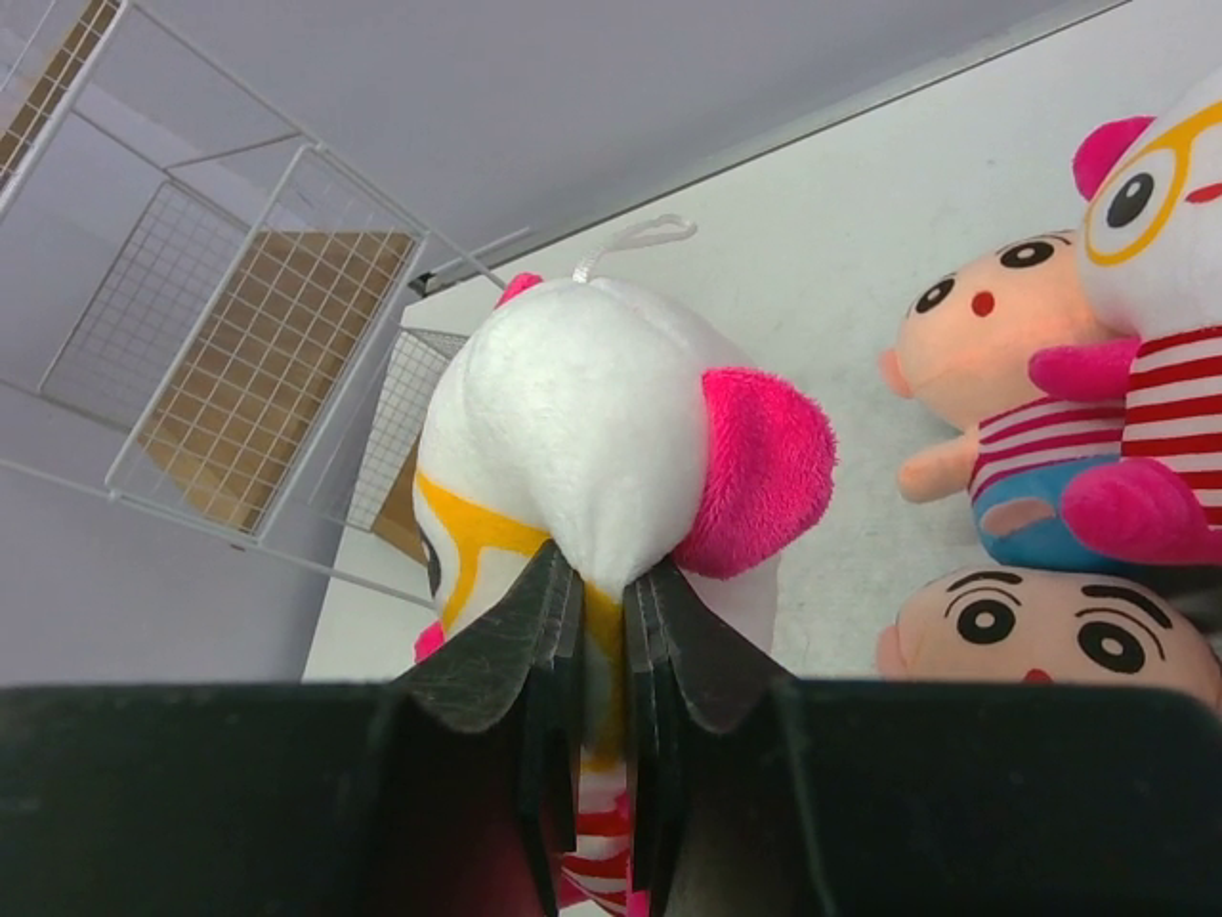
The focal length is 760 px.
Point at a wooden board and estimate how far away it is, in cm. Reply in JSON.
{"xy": [231, 421], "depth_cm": 36.9}
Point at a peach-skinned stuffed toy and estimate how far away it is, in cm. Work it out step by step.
Position in the image: (974, 329)
Edges: (980, 257), (1030, 565)
Span in the image = √((1030 - 980)² + (565 - 257)²) = 312 px
Real span ≈ 15.0 cm
Distance from the camera = focal length · real span / span in the image = 760 · 15.0 / 312 = 36.5 cm
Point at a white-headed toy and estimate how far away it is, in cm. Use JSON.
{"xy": [1148, 507], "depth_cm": 26.6}
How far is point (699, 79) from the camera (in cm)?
62.4
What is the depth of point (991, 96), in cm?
50.9
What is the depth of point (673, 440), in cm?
12.7
